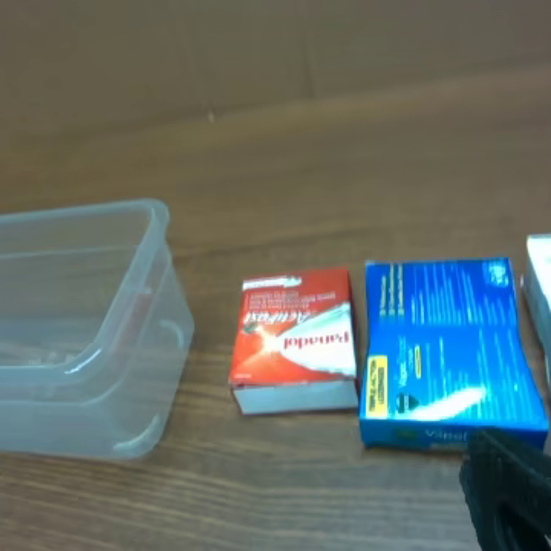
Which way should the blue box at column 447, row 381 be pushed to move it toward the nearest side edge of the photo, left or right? right
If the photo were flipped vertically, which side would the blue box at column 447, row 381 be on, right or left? right
